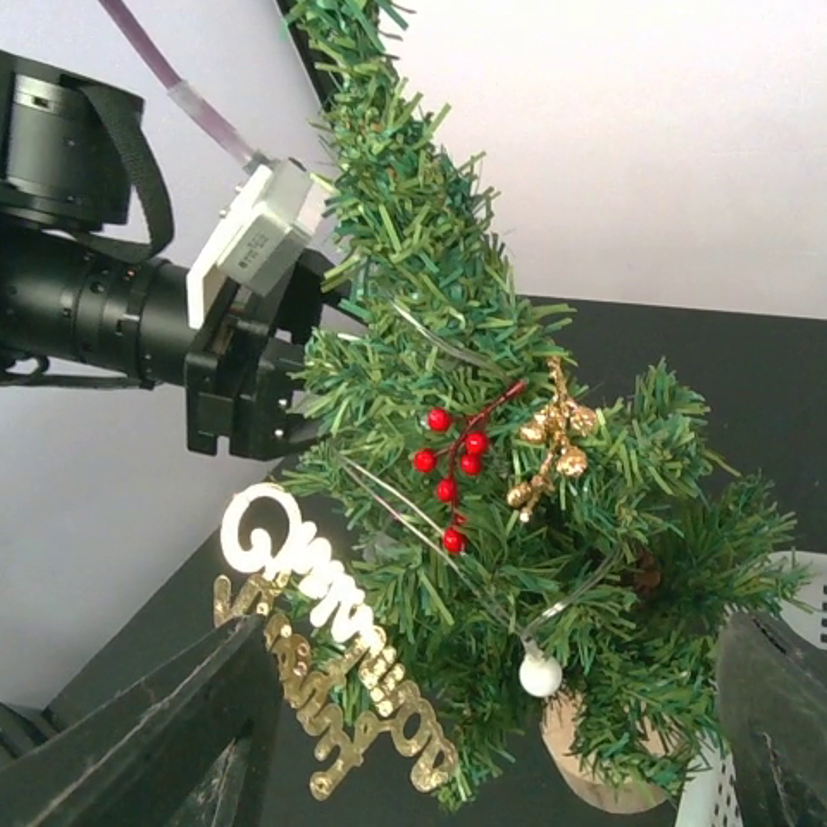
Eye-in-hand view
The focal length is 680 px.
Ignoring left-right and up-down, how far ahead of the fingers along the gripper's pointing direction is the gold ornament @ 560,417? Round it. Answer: 14cm
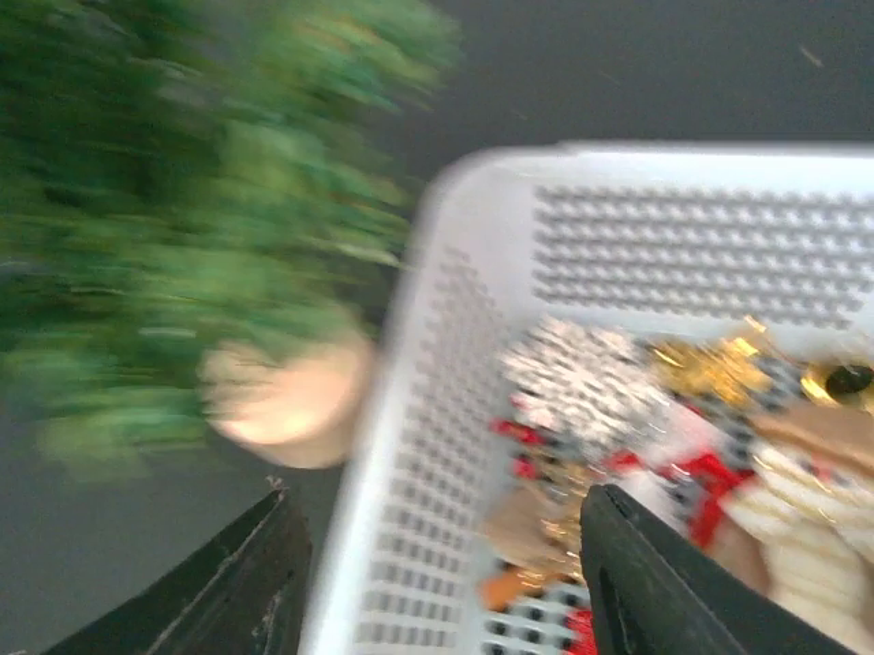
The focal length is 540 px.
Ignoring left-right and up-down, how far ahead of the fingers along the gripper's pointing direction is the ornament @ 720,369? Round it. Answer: 19cm
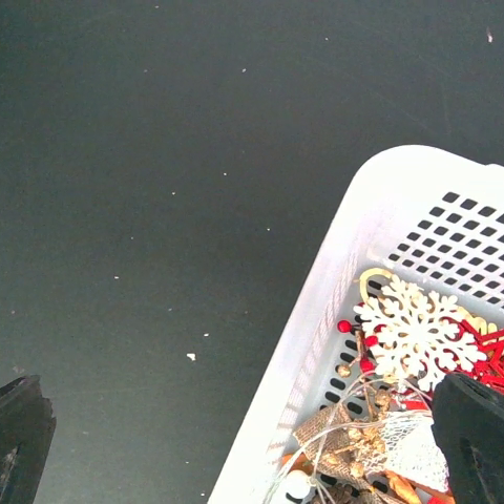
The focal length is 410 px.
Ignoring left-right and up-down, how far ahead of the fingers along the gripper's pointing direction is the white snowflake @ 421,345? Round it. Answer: 14cm
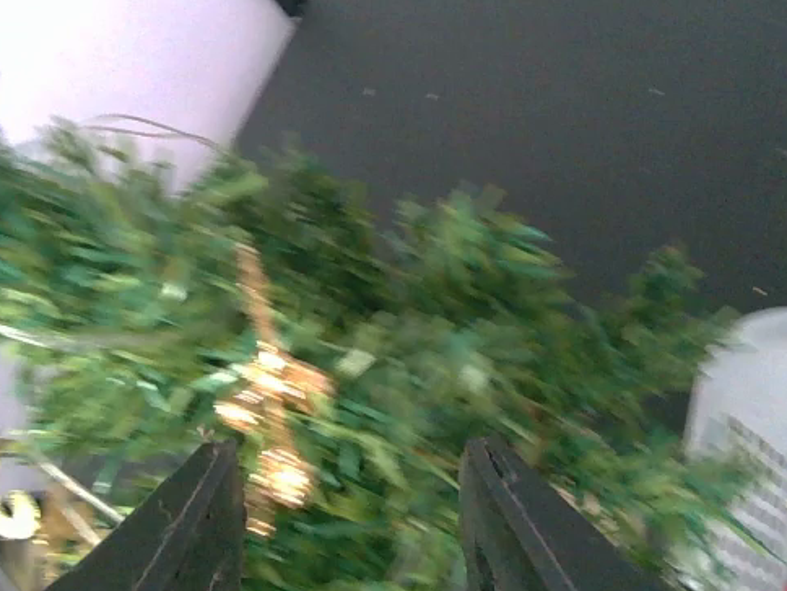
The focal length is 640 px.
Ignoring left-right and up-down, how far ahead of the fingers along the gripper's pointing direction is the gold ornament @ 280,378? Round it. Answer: 4cm
